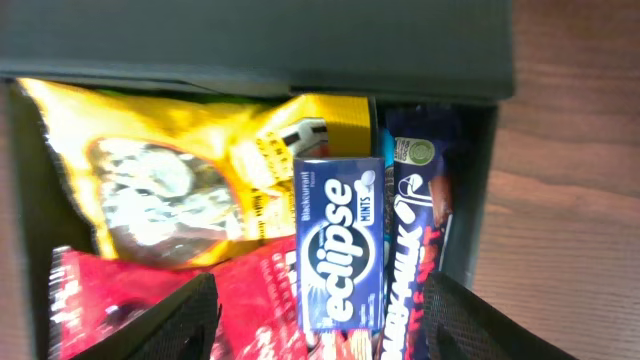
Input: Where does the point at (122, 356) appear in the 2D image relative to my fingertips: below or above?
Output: below
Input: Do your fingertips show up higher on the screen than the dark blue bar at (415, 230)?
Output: no
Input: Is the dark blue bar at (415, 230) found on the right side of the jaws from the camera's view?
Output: yes
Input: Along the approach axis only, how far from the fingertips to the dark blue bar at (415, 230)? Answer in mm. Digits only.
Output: 40
